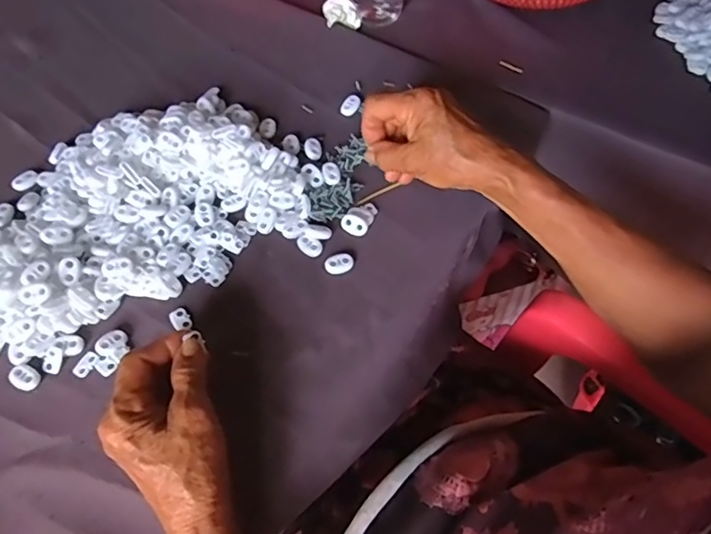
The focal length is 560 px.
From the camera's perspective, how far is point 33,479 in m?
0.351

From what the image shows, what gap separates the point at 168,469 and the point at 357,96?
0.377 meters

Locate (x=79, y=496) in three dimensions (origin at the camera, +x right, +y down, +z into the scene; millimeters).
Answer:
(-173, 144, 346)

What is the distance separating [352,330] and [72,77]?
40.5cm

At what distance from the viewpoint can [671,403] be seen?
0.407 m

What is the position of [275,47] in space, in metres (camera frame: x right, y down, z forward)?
(-0.085, -0.232, 0.584)

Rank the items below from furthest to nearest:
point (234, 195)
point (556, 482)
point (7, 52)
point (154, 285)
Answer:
point (7, 52) → point (234, 195) → point (154, 285) → point (556, 482)

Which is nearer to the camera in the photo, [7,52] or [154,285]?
[154,285]

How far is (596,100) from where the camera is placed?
558 millimetres

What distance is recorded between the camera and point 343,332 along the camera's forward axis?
0.410 m

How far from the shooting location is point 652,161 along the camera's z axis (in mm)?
540

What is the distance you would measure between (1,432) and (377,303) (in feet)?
0.897

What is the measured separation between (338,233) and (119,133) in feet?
0.705

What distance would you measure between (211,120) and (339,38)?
19.1 centimetres

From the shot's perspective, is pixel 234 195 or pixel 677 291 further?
pixel 234 195

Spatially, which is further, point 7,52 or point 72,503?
point 7,52

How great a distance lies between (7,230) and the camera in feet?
1.448

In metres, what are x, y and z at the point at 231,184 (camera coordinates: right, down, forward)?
(-0.106, -0.070, 0.472)

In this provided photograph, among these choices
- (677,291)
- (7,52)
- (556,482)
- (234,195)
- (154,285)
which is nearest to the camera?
(556,482)

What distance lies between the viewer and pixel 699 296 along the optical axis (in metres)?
0.364

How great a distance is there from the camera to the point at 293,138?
0.505 metres

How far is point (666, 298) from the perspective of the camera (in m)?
0.375

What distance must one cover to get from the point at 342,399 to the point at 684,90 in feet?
1.557
